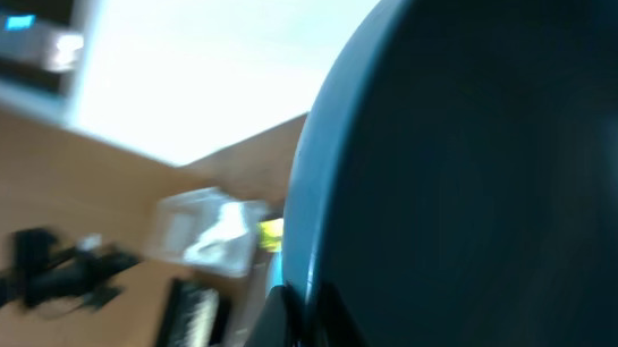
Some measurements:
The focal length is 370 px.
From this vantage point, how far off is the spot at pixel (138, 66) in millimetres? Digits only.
632
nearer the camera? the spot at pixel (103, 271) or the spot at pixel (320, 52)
spot at pixel (320, 52)
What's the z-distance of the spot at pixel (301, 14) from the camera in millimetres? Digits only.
428
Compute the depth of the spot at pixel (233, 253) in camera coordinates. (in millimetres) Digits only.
673
